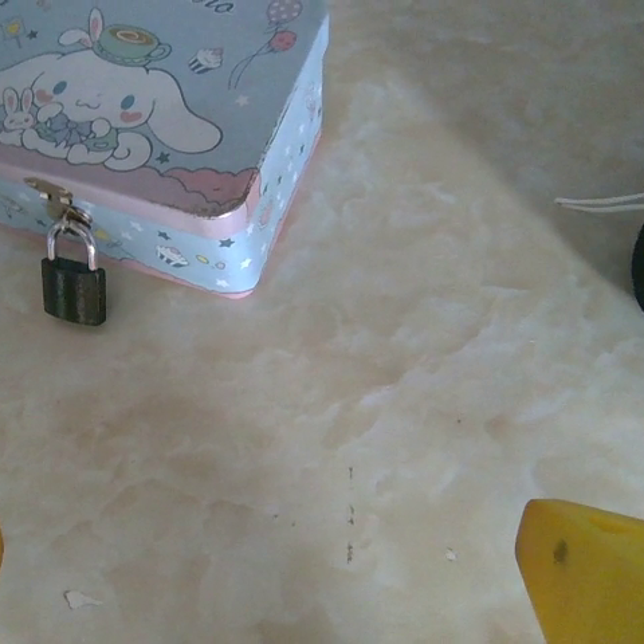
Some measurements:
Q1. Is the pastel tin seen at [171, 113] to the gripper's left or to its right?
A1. left

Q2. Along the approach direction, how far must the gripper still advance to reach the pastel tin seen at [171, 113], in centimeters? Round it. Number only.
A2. 17

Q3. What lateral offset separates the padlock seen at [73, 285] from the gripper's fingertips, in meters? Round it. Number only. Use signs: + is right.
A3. -0.09

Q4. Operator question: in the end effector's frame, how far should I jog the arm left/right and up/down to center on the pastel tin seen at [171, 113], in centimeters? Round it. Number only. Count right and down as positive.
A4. [-4, -6]

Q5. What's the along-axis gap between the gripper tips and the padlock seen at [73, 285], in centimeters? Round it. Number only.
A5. 17

